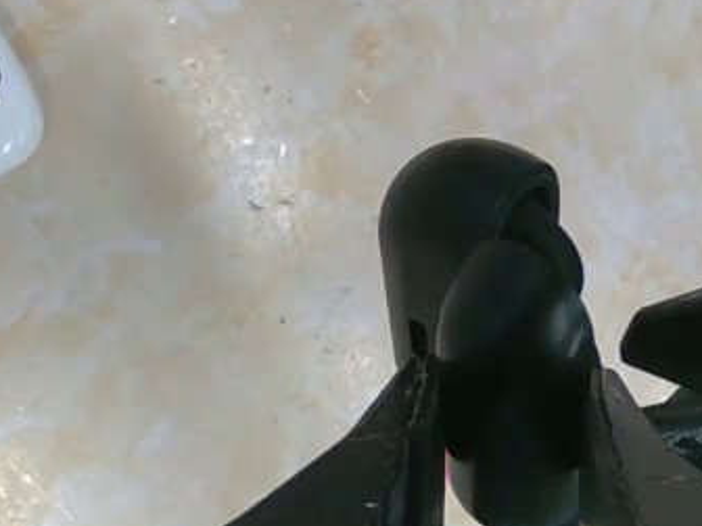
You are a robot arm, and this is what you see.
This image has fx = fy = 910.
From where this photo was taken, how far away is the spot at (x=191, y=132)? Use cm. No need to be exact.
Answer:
31
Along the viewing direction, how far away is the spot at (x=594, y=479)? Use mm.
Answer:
112
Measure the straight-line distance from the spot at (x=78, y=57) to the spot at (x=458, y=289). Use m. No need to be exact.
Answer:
0.21
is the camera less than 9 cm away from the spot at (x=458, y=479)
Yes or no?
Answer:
no
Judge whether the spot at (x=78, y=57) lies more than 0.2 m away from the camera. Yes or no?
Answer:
yes
